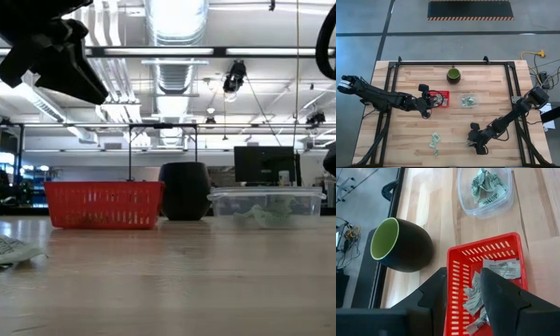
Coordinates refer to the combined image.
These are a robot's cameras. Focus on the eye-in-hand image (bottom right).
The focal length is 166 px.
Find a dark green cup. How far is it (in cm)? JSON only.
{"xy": [401, 245], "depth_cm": 28.7}
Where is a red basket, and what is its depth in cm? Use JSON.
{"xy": [455, 261], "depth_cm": 26.9}
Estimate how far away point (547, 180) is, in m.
0.269
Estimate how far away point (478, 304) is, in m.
0.244
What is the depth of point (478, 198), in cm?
33.9
